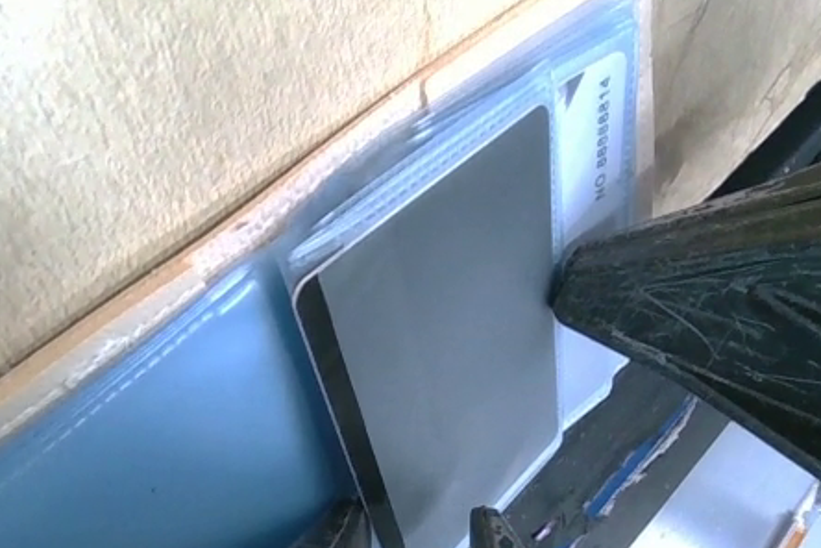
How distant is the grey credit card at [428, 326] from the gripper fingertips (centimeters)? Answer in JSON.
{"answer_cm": 3.8}

